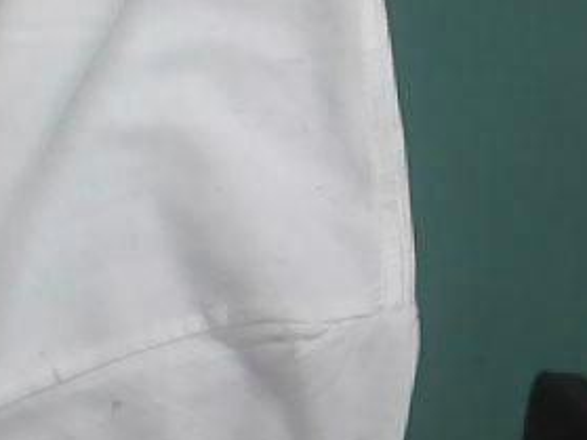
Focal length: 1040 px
Query: In this picture, how far from the camera is pixel [179, 283]?
Result: about 32.1 cm
Query: In this picture, how far from the camera is pixel [261, 226]?
Result: about 32.6 cm
Query: In this picture, how far from the camera is pixel [495, 57]?
Result: about 34.0 cm
Query: In this picture, how far from the camera is pixel [548, 190]?
Result: about 33.4 cm
Query: In this picture, how far from the camera is pixel [556, 106]?
Result: about 33.8 cm
